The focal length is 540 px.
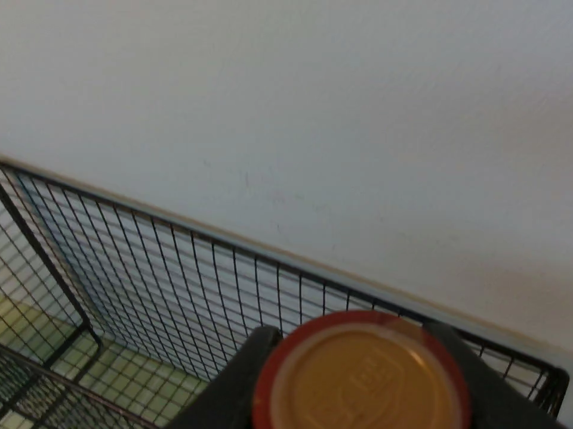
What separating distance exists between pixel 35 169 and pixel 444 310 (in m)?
0.267

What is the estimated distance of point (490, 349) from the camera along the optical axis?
0.856ft

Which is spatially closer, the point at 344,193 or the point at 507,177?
the point at 507,177

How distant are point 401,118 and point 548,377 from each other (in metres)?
0.150

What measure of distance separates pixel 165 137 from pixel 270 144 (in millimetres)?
60

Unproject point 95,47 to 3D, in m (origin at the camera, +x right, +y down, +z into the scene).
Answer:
(-0.082, -0.072, 0.243)

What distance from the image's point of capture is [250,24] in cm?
19.8

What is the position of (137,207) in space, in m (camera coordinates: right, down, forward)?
(-0.088, -0.004, 0.333)

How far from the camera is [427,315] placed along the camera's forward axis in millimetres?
276

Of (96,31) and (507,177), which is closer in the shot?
(507,177)

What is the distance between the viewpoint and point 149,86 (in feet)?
0.804

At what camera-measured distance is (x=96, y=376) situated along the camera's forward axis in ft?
1.719

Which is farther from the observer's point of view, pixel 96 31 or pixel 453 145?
pixel 96 31

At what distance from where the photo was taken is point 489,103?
17.5 cm

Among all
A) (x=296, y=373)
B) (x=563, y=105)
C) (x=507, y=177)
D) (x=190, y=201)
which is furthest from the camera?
(x=190, y=201)

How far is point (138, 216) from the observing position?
1.115ft

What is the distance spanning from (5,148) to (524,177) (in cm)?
30.6

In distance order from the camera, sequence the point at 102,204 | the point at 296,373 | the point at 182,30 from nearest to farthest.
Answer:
1. the point at 296,373
2. the point at 182,30
3. the point at 102,204

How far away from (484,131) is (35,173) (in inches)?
11.38

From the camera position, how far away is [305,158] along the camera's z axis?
0.231 m

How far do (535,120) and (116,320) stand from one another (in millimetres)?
429

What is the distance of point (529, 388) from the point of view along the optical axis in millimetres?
267

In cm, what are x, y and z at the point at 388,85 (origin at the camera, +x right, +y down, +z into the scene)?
(3.6, -4.5, 18.8)
